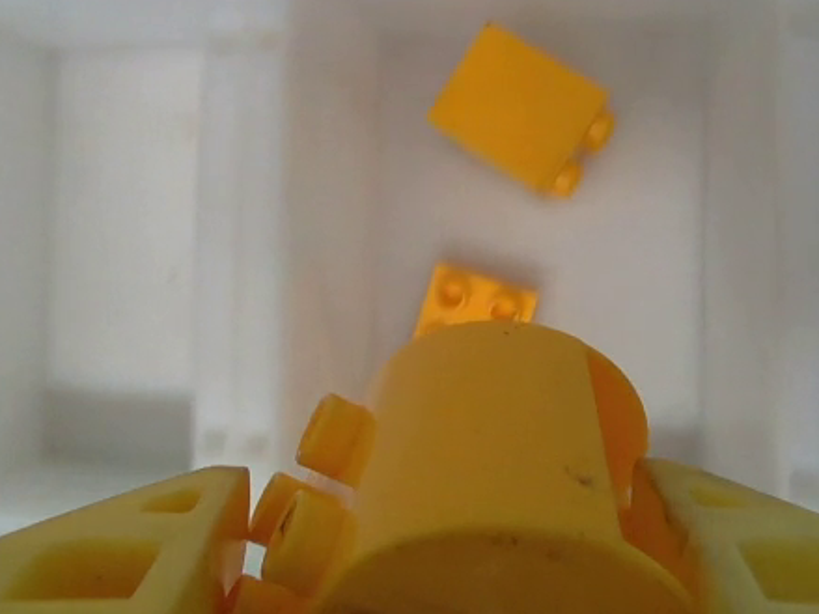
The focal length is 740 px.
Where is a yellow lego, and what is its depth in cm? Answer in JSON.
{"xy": [515, 109], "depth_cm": 19.3}
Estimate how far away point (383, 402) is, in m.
0.091
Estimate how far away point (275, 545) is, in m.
0.076
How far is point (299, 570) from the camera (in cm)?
7.2
